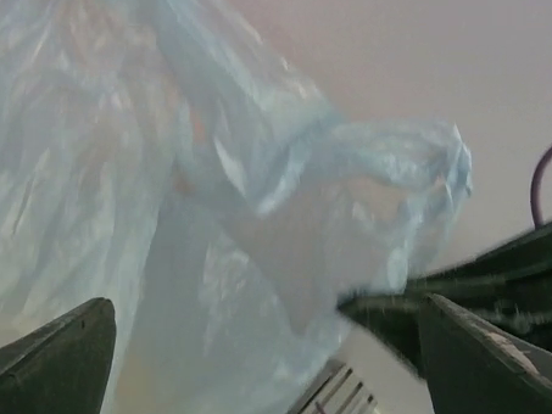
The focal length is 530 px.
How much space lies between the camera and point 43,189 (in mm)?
216

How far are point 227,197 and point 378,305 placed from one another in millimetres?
91

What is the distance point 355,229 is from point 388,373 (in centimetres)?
71.0

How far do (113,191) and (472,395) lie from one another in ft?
0.56

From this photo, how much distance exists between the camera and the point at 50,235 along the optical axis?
21.7 centimetres

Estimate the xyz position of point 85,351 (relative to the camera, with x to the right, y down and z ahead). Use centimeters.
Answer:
(-4.5, 3.4, 12.2)

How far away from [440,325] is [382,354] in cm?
81.4

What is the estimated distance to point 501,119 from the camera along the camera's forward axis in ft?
2.38

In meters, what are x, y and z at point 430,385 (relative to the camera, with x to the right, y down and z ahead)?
(0.040, 0.046, 0.134)

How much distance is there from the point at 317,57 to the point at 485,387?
78.2cm

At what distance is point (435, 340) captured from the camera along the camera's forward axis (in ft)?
0.43

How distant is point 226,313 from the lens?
27.7cm

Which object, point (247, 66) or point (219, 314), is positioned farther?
point (219, 314)

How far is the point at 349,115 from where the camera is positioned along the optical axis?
82.9 centimetres

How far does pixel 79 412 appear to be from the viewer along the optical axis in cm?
11.6

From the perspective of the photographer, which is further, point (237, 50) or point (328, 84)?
point (328, 84)

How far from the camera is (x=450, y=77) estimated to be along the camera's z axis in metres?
0.75

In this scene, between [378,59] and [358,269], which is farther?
[378,59]

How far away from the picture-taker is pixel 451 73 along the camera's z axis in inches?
29.27

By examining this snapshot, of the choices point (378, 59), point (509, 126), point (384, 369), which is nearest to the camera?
point (509, 126)

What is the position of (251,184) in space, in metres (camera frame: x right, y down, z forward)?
(-0.010, -0.009, 0.214)

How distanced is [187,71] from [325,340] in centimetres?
14.7

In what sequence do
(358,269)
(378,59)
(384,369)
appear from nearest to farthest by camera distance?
(358,269), (378,59), (384,369)
